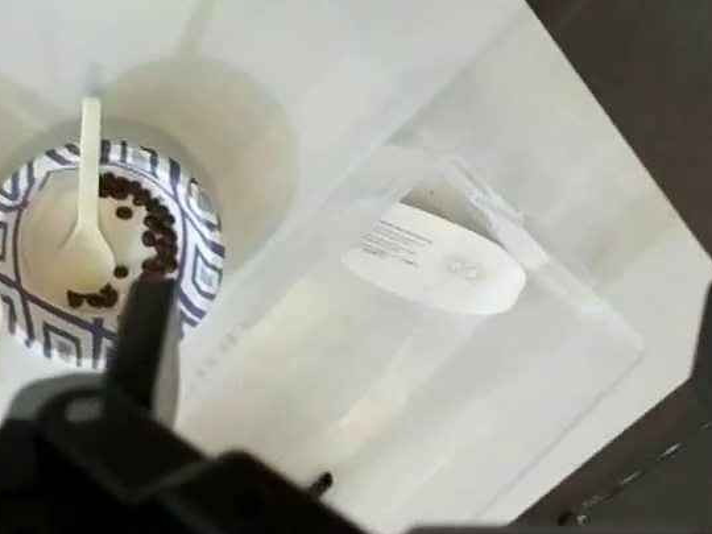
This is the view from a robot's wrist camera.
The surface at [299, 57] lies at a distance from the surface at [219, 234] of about twelve centimetres.
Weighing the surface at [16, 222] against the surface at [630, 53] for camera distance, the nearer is the surface at [16, 222].
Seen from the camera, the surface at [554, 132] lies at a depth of sixty-eight centimetres.
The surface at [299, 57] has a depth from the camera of sixty-one centimetres.
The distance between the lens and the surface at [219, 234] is sixty centimetres.
